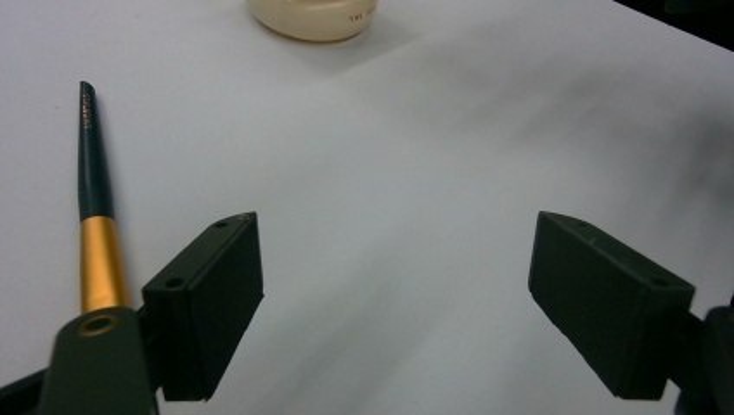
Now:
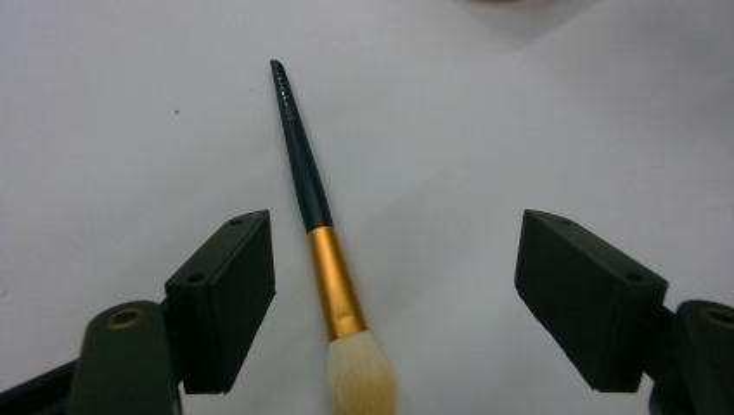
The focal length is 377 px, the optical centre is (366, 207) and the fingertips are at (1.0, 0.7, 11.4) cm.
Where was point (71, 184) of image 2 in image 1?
out of view
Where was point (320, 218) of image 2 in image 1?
[95, 210]
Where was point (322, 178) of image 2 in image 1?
[116, 179]
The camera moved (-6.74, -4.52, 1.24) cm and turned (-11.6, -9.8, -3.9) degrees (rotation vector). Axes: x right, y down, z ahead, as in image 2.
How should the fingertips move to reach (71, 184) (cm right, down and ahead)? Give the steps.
In image 1: out of view, so can't triangulate
Depth ≈ 17.3 cm
Right of the camera ≈ -13.7 cm
Down from the camera ≈ -1.1 cm
From the fingertips = (right, down, depth) - fingertips = (-13.7, -1.1, 17.3) - (1.0, 0.7, 11.4) = (-14.7, -1.8, 5.9) cm
Between the fingers? no
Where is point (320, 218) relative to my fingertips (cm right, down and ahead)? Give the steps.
In image 1: (95, 210)
Lens distortion: small
With the camera's turn undone = (95, 210) rotated by (11.6, 9.8, 3.9) degrees = (181, 121)
Parallax in x = 181 - 320 = -139 px
Pixels from centre = 181 - 366 = -185 px
Depth = (focal length × move right - pixels from centre × move ahead) / parallax = (377 × (-6.74) - (-185) × 1.24) / (-139) = (-2540.98 - (-229.4)) / (-139) = -2311.58 / (-139) = 16.6 cm
Right of the camera = (x - centre x) × depth / focal length = (320 - 366) × 16.6 / 377 = -2.0 cm
Down from the camera = (y - centre y) × depth / focal length = (218 - 207) × 16.6 / 377 = 0.5 cm
From the fingertips = (right, down, depth) - fingertips = (-2.0, 0.5, 16.6) - (1.0, 0.7, 11.4) = (-3.0, -0.2, 5.2) cm
Between the fingers? no
